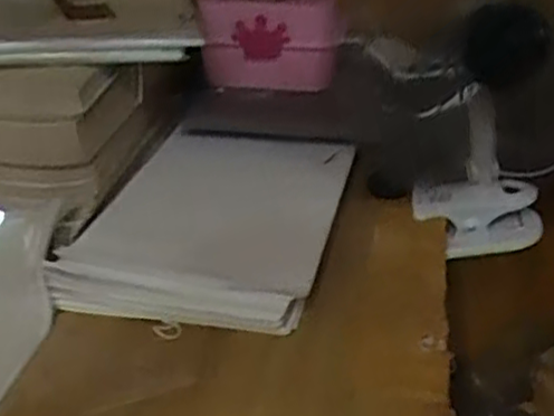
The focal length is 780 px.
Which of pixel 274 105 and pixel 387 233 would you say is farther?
pixel 274 105

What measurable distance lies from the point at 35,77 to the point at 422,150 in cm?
40.9

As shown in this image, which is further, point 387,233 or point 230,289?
point 387,233

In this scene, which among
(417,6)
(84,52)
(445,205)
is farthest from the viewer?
(417,6)

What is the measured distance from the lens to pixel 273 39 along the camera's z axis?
90.7cm

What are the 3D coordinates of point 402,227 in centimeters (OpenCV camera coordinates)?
(12.8, 2.0, 79.5)

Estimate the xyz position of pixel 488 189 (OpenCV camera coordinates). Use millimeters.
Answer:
(221, -19, 813)

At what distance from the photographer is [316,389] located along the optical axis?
59.6 centimetres

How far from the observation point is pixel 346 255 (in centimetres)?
72.8

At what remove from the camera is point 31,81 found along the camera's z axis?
731mm

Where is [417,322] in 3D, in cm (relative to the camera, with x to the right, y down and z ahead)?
(11.8, 9.7, 65.8)

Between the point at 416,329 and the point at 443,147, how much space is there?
0.272 metres

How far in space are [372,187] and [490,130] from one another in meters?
0.136

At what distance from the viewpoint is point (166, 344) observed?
0.637 metres

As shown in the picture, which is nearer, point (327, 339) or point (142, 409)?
point (142, 409)

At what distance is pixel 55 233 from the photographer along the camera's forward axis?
73.5 cm

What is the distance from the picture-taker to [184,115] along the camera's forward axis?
2.985 feet

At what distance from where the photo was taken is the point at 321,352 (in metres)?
0.628

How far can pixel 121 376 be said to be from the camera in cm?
60.3

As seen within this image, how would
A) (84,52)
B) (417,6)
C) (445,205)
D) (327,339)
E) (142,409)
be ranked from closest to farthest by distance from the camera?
(142,409) < (327,339) < (84,52) < (445,205) < (417,6)

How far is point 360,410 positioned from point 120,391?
18.0 centimetres

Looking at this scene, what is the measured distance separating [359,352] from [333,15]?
1.511ft

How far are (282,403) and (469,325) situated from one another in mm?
553
